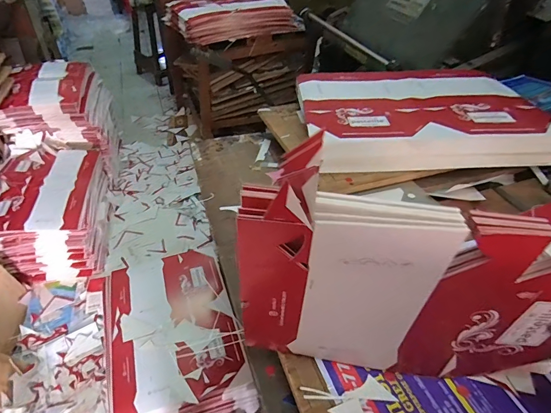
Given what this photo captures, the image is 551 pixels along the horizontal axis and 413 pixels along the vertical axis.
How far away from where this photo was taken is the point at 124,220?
1.73 metres

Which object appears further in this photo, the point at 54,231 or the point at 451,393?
the point at 54,231

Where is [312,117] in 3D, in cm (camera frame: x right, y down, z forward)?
(8.9, -22.0, 87.4)

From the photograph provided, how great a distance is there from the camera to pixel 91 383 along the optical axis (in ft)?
3.65

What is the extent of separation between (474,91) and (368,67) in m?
0.59

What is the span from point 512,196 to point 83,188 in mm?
1470

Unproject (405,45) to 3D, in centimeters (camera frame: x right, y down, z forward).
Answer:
(52.7, -66.5, 149.0)

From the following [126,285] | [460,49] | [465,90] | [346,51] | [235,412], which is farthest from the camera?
[346,51]

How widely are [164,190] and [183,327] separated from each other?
40.33 inches

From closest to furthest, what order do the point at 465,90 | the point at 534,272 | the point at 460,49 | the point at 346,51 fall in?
the point at 534,272
the point at 465,90
the point at 460,49
the point at 346,51

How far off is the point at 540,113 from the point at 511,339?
0.67 metres

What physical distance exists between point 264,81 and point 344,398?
1.94 m

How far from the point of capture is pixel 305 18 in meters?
1.82

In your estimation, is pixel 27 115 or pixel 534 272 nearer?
pixel 534 272

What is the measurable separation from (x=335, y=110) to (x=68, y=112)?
1355 mm

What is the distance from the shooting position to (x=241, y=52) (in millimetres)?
1885

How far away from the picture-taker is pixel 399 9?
5.053 ft

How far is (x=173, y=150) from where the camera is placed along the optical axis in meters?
2.26

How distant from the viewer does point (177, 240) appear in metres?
1.65

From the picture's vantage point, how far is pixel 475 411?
0.45 meters

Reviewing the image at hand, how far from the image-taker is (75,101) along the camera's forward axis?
5.174ft

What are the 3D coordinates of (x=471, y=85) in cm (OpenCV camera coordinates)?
(49.0, -30.6, 92.8)
